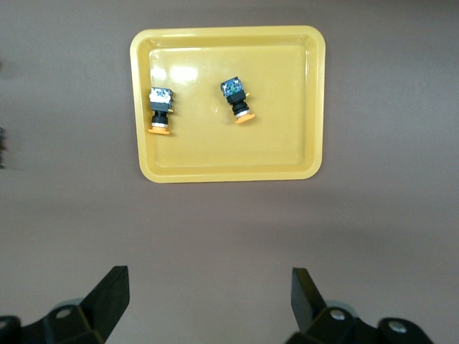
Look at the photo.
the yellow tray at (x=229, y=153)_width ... 0.34 meters
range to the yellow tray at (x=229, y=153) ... 0.53 meters
